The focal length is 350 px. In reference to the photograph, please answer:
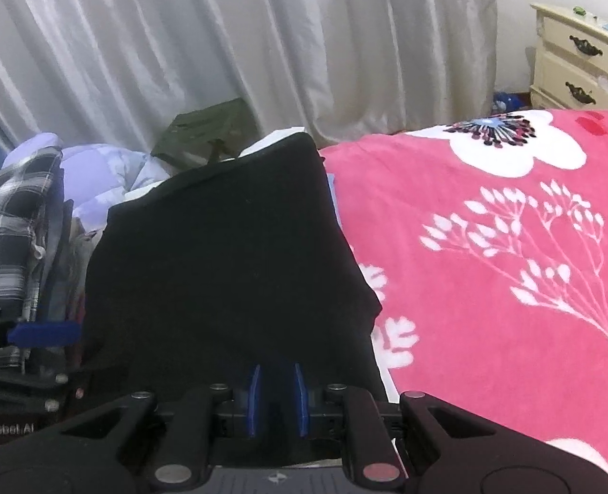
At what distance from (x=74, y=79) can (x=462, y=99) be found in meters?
1.361

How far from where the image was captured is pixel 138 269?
0.280 m

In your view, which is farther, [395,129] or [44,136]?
[395,129]

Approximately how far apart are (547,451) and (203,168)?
0.337 metres

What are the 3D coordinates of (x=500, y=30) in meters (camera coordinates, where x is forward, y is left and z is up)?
(1.073, -0.794, 0.888)

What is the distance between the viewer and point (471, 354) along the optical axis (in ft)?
0.708

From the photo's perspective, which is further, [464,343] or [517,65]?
[517,65]

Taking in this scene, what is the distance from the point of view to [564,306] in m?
0.221

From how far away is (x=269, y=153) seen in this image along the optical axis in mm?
318

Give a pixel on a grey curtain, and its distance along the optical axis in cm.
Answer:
(186, 55), 102.5 cm

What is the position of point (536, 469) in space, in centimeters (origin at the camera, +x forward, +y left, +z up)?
(4.6, -4.5, -4.0)

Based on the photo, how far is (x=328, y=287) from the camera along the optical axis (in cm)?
22.1

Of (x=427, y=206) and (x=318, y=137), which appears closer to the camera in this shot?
(x=427, y=206)

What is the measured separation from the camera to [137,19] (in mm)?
898

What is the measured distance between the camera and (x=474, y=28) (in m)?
0.990

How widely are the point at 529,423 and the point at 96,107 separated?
133.6cm

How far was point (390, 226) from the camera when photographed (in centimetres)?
30.6

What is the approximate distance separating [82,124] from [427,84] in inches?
48.75
